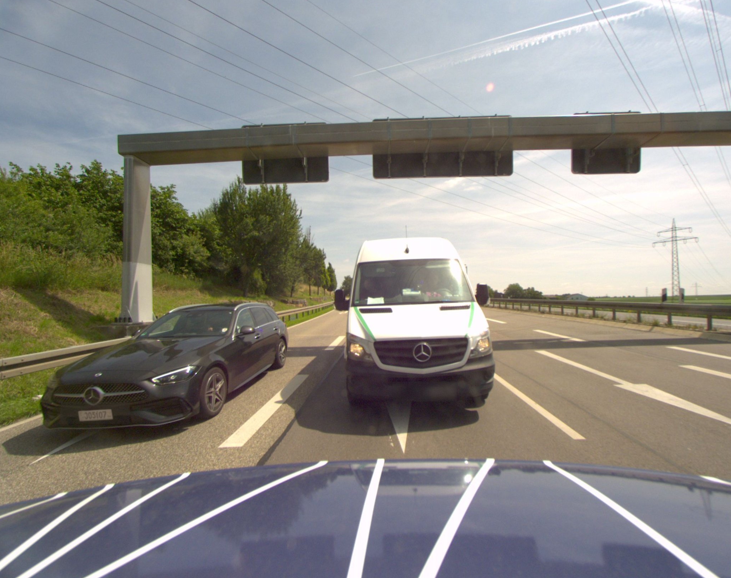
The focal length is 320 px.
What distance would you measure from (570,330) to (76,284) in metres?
17.9

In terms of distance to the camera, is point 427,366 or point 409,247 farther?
point 409,247

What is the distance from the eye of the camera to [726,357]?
22.2 ft

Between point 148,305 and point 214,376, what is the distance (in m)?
8.19

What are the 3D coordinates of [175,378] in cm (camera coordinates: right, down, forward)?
(-226, 108, 399)

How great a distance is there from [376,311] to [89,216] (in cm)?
1437

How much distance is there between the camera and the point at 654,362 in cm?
666

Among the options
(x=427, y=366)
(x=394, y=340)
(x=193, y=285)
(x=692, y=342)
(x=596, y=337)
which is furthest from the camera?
(x=193, y=285)

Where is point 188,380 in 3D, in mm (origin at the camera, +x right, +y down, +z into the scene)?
(-2097, 1094, 3956)

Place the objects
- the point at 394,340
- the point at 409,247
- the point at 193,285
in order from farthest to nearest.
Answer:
the point at 193,285 > the point at 409,247 > the point at 394,340

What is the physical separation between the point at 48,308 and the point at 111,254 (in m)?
6.29

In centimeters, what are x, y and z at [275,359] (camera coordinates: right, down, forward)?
(-208, 165, 768)

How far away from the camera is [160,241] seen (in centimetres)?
1745

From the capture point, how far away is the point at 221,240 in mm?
21371

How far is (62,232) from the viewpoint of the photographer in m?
12.4

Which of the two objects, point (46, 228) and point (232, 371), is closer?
point (232, 371)

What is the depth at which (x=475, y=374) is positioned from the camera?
369cm

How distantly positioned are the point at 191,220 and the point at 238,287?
21.2 ft

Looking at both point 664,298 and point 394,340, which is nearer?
point 394,340

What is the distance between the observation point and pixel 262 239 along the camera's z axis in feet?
73.4

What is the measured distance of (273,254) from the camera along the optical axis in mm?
23454

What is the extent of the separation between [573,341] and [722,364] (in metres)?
3.55

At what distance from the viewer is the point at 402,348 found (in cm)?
372
